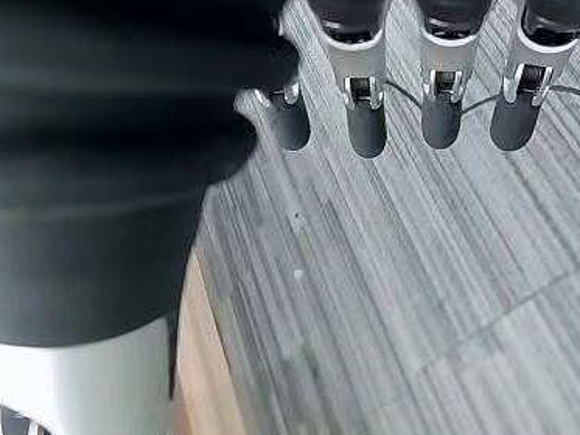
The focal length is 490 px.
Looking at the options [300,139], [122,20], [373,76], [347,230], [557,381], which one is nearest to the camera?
[122,20]

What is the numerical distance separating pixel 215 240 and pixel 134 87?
126.8 cm

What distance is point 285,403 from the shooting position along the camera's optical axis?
0.993 m

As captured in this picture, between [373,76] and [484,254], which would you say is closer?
[373,76]

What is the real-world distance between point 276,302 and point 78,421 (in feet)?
3.337

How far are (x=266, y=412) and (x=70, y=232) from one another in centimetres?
107.3

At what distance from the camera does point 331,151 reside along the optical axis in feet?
3.230

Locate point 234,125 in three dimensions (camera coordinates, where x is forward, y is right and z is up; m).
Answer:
(0.065, -0.007, 0.012)

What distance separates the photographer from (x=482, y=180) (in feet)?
2.334

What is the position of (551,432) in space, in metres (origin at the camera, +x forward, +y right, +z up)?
(0.576, 0.330, -0.273)

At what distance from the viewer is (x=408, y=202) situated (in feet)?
2.678

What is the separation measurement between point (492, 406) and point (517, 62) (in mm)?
631

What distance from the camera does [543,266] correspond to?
62.1 centimetres

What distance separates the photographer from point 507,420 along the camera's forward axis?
2.042 feet

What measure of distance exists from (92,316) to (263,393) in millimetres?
1065

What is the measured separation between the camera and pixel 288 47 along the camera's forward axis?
6.9cm

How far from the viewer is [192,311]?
124.6 centimetres

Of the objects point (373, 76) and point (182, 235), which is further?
point (373, 76)

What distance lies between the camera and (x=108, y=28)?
48mm

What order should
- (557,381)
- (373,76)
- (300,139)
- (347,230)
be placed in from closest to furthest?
(373,76), (300,139), (557,381), (347,230)

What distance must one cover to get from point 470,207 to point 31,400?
72.9 centimetres

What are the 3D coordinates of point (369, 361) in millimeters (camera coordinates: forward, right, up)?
(829, 136, -251)

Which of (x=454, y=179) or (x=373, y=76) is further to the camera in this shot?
(x=454, y=179)
